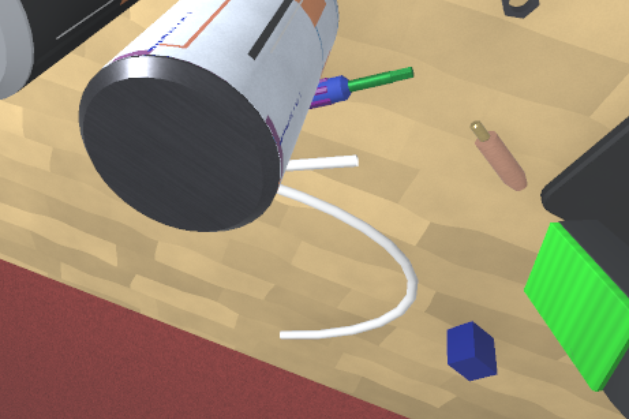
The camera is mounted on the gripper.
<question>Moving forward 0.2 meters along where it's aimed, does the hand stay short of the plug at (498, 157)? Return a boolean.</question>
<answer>false</answer>
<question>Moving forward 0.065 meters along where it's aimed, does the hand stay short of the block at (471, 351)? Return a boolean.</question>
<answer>true</answer>
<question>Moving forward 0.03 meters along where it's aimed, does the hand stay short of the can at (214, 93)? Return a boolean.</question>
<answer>true</answer>
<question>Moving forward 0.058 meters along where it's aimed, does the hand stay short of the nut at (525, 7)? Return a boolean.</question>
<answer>true</answer>
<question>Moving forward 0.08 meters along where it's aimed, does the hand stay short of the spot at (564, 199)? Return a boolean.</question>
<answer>true</answer>
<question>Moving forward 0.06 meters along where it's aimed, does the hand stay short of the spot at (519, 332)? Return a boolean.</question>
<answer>true</answer>
